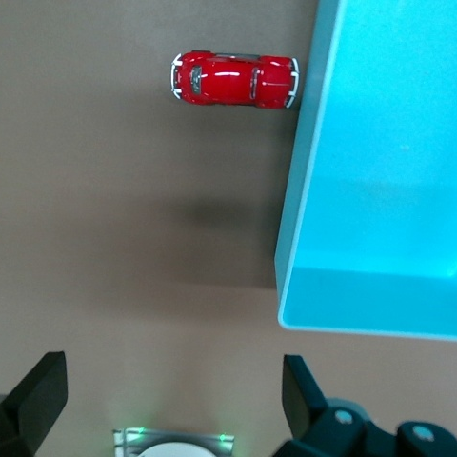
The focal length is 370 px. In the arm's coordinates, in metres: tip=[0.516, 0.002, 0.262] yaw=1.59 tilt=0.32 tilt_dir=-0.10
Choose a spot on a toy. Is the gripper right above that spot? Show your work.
Toy: at (234, 79)
Going straight down, the gripper lands at: (198, 182)
Offset right in the picture ≈ 0.034 m
Offset up in the picture ≈ 0.106 m
Picture right, in the arm's axes = (cos(yaw), sin(yaw)) = (cos(1.59), sin(1.59)) = (-0.019, 1.000)
Picture up, in the arm's axes = (-sin(yaw), cos(yaw)) = (-1.000, -0.019)
Move = offset right × picture right + offset up × picture up = 0.034 × (-0.019, 1.000) + 0.106 × (-1.000, -0.019) = (-0.107, 0.032) m
New position = tip + move = (0.516, 0.002) + (-0.107, 0.032) = (0.409, 0.034) m
Distance to move = √((-0.107)² + 0.032²) = 0.112 m
Lined up (within 0.02 m)? 0.112 ≥ 0.02, so no
